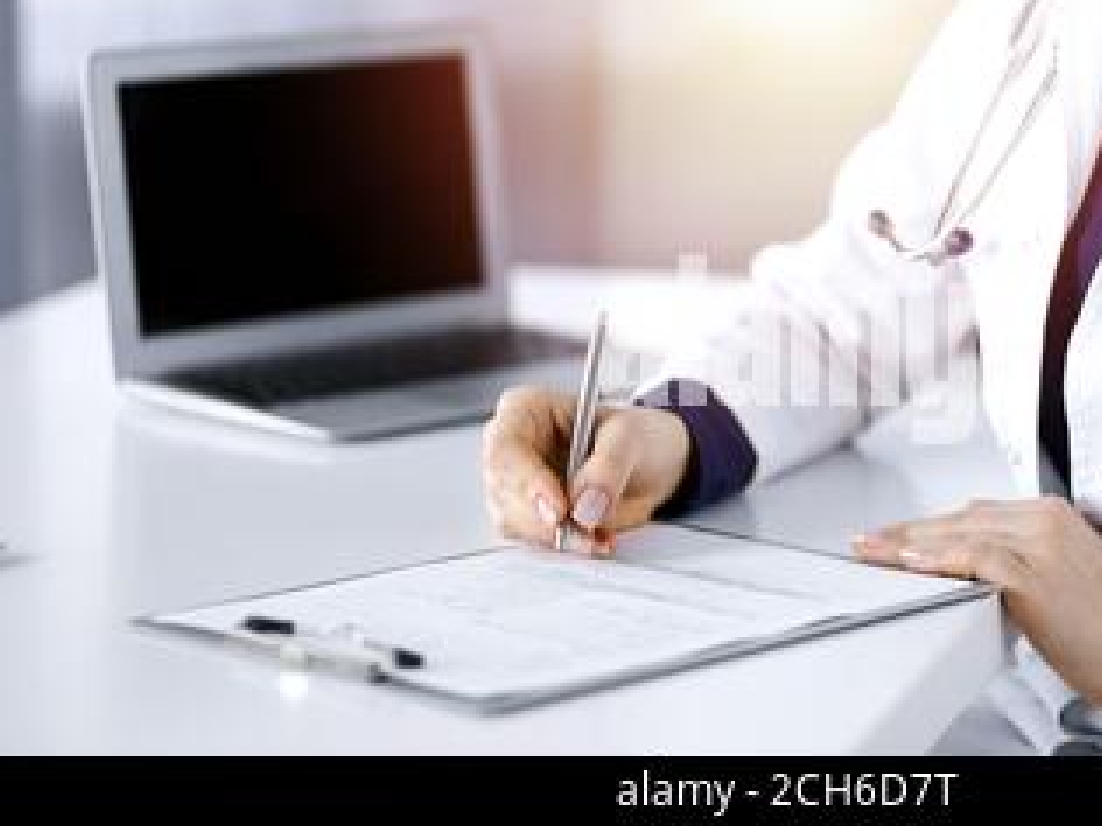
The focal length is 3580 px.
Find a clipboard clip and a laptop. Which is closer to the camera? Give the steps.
Clipboard clip: pixel (330, 649), depth ≈ 151.4 cm
Laptop: pixel (309, 232), depth ≈ 220.9 cm
Comparison: 151.4 < 220.9
Closer to the camera: clipboard clip
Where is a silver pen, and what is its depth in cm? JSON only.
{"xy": [582, 421], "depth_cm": 175.5}
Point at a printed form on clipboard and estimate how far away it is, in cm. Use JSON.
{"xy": [571, 617], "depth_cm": 157.1}
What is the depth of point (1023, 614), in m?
1.655
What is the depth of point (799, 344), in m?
1.961
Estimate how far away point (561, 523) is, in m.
1.699
